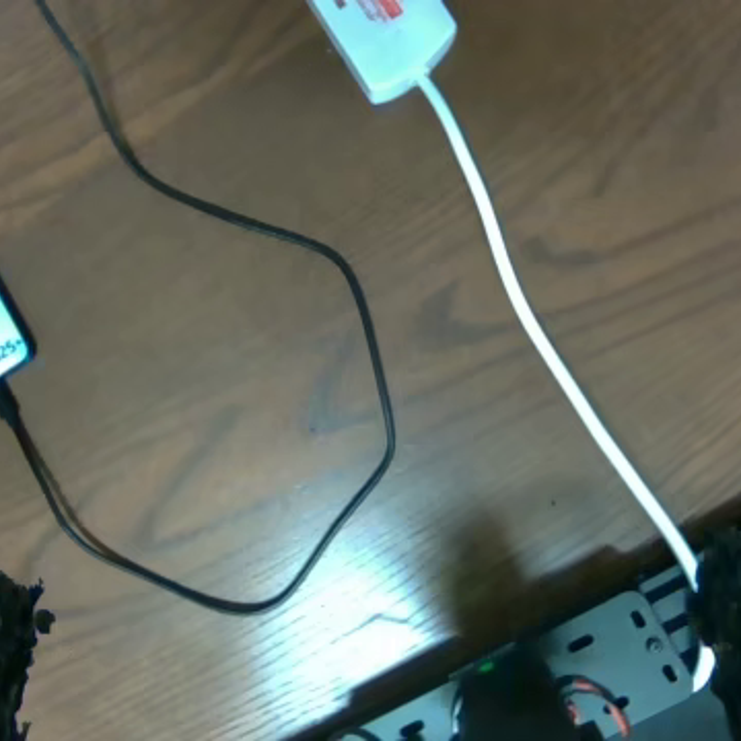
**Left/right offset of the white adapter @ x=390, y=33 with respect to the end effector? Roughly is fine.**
Right 29 millimeters

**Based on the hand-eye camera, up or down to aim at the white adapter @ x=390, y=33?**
Up

